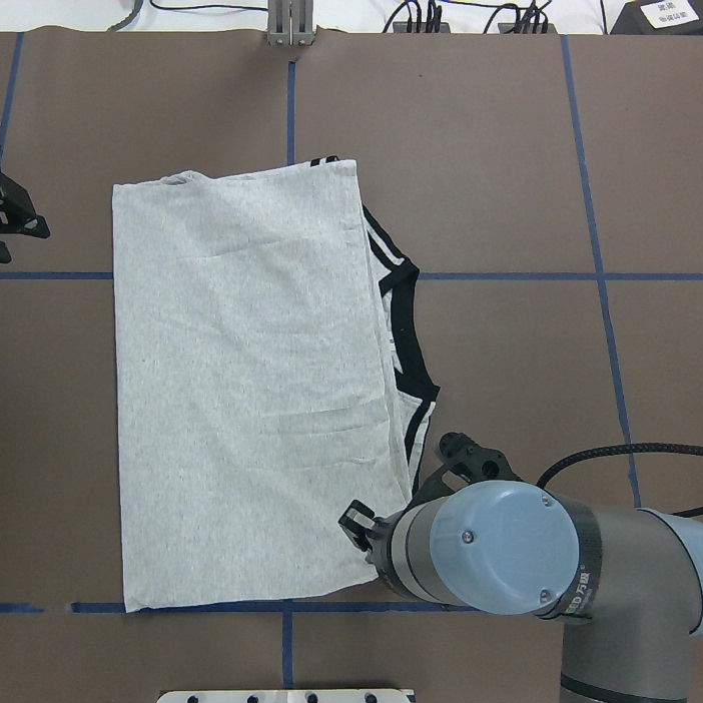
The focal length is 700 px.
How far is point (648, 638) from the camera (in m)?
0.42
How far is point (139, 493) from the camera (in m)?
0.79
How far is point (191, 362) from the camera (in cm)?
85.3
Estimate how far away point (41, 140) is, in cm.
96.2
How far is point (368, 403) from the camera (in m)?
0.82
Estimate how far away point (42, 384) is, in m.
0.85
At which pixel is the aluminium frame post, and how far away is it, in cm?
(288, 22), 99.3 cm
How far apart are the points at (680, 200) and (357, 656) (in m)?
0.72
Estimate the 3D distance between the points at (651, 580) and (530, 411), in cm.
42.1
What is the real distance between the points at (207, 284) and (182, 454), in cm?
21.7
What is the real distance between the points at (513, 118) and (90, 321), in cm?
64.4
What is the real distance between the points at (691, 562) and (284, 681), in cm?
44.4
